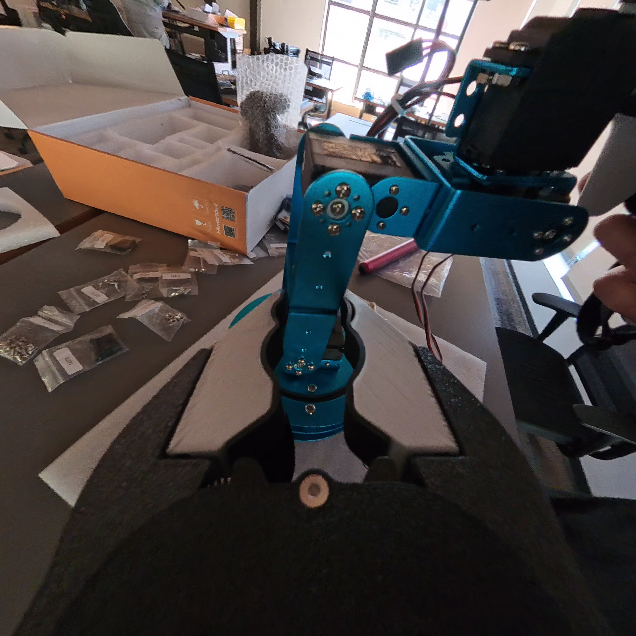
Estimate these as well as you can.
Can you tell how much farther the camera is from point [500, 295] than from the white foam insert @ [154, 131]?
A) 52 inches B) 105 inches C) 74 inches
Answer: C)
What distance is there between the dark brown table @ [223, 299] and point [418, 459]?
A) 21 inches B) 12 inches
Answer: B)
Compute the depth difference, the pink metal rod @ [387, 256] minus point [418, 459].
A) 14 inches B) 28 inches C) 56 inches D) 7 inches
Answer: A)
